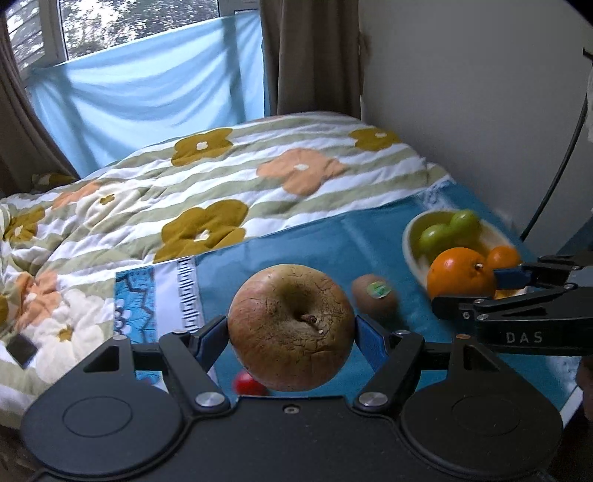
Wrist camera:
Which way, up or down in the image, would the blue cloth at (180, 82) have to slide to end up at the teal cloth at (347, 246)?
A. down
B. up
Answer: A. down
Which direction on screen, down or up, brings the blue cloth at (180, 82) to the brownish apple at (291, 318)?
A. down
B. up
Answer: A. down
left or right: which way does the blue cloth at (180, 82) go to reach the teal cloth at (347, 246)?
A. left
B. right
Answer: B. right
